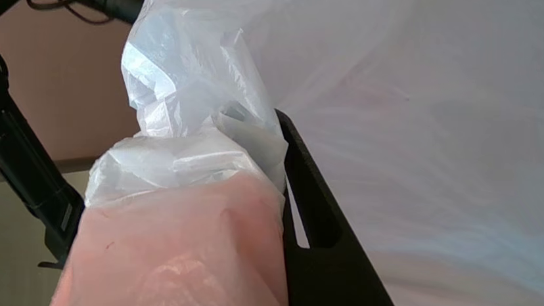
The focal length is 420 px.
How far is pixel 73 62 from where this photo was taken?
0.794m

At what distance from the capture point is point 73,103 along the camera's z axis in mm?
817

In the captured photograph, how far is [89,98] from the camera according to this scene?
0.838m

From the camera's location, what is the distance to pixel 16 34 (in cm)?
70.5
